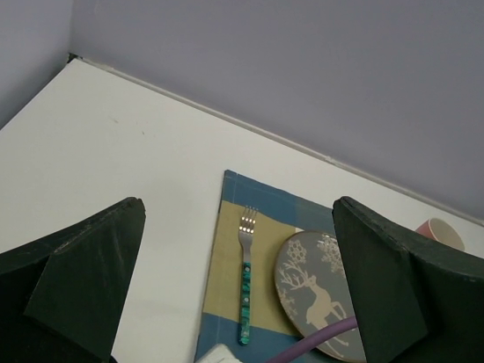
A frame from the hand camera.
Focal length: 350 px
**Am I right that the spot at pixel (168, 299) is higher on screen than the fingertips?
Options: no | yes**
no

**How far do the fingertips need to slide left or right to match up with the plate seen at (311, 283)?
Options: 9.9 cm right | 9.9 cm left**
9.9 cm right

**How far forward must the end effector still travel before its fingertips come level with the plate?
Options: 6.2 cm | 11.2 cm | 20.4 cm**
11.2 cm

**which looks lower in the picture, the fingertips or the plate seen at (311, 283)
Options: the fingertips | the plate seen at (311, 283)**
the plate seen at (311, 283)

